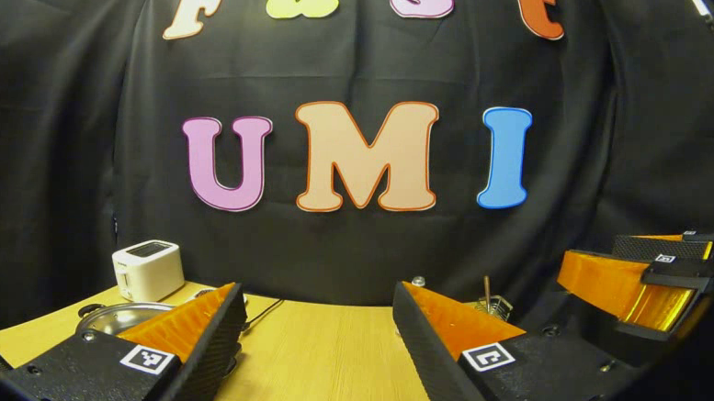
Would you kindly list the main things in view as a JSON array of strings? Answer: ["black cloth backdrop", "colourful letters", "light wooden table", "small white appliance", "round metal dish or lid", "black and orange gripper fingers", "square black-and-white markers"]
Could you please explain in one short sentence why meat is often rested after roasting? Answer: Resting helps the meat keep its juices when it is sliced.
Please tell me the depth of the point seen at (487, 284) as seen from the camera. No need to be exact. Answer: 69 cm
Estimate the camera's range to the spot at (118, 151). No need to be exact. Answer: 80 cm
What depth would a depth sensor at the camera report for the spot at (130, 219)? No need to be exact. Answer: 83 cm
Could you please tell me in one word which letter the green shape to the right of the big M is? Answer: Blue
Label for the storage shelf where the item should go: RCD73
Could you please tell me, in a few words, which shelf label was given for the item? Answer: Shelf label RCD73
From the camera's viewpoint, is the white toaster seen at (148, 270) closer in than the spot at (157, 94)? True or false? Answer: True
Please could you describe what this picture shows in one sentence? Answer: Black and orange gripper fingers reach over a light wooden table holding a few items, in front of a black cloth decorated with colourful letters.
